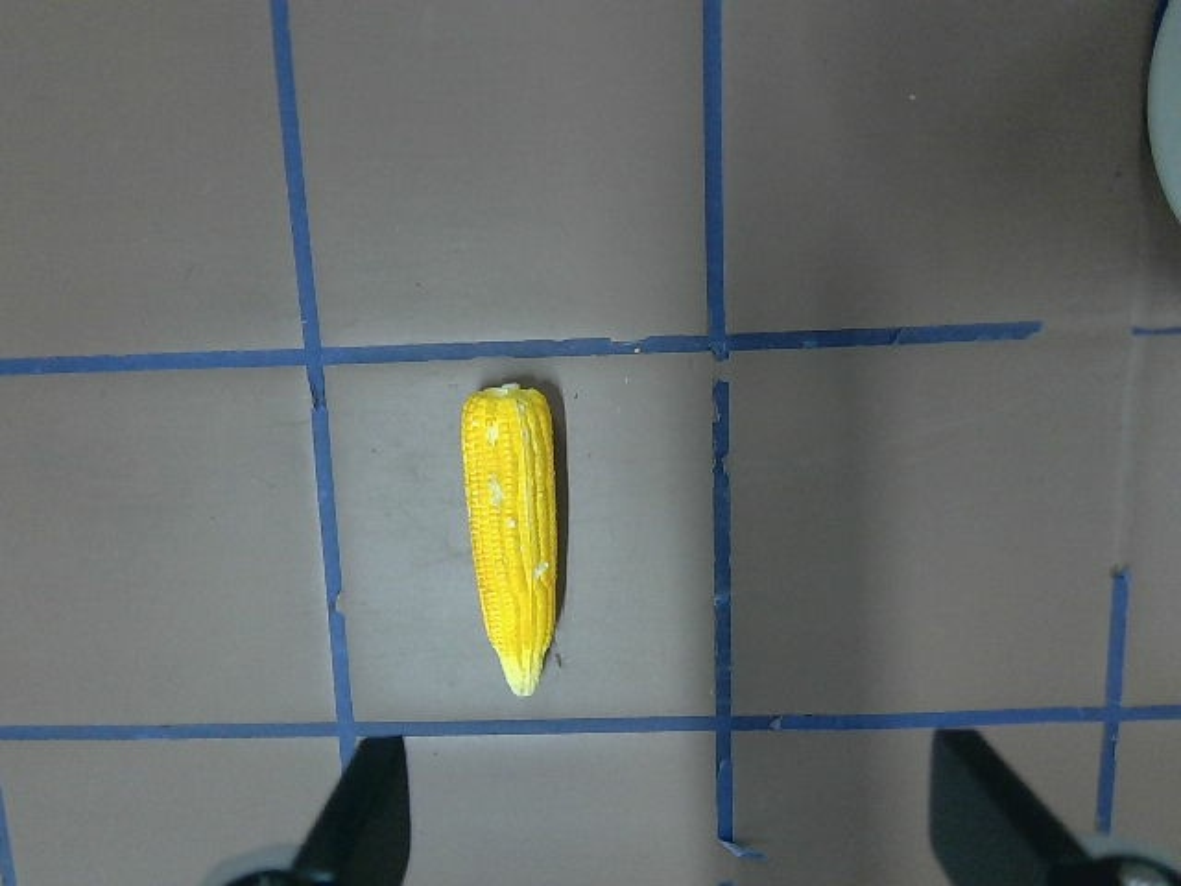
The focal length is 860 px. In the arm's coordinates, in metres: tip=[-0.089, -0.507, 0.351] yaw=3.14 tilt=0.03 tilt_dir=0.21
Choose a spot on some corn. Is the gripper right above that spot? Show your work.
Corn: pixel (512, 536)
Spot straight below the gripper: (636, 471)
Gap right in the picture ≈ -0.070 m
Gap up in the picture ≈ -0.028 m
Picture right, in the arm's axes = (cos(yaw), sin(yaw)) = (cos(3.14), sin(3.14)) = (-1.000, 0.002)
Picture up, in the arm's axes = (-sin(yaw), cos(yaw)) = (-0.002, -1.000)
Move = gap right × picture right + gap up × picture up = -0.070 × (-1.000, 0.002) + (-0.028) × (-0.002, -1.000) = (0.070, 0.028) m
Goal = tip + move = (-0.089, -0.507) + (0.070, 0.028) = (-0.019, -0.479) m
Distance to move = √(0.070² + 0.028²) = 0.075 m
Lined up (within 0.02 m)? 0.075 ≥ 0.02, so no
